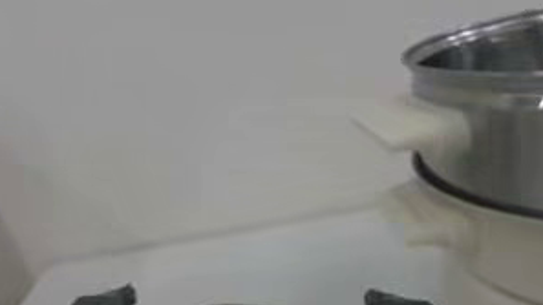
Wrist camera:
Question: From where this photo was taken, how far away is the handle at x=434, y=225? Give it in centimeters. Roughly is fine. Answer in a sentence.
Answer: Relative to the camera, the handle at x=434, y=225 sits at a depth of 35 centimeters.

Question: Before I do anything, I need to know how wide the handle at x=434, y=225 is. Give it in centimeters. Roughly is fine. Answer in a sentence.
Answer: Width-wise, the handle at x=434, y=225 comes in at 3 centimeters.

